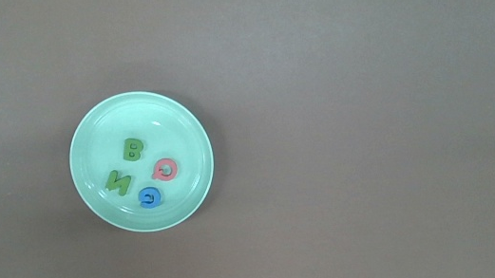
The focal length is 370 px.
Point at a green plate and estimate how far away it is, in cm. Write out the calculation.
Pixel: (142, 151)
Edges: (70, 161), (213, 161)
Size in pixels = 213 - 70 = 143 px
Actual size ≈ 19.6 cm
Distance from the camera = focal length * actual size / size in pixels = 370 * 19.6 / 143 = 50.7 cm
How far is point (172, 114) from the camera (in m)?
0.510
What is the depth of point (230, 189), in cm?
55.1
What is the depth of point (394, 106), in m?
0.525
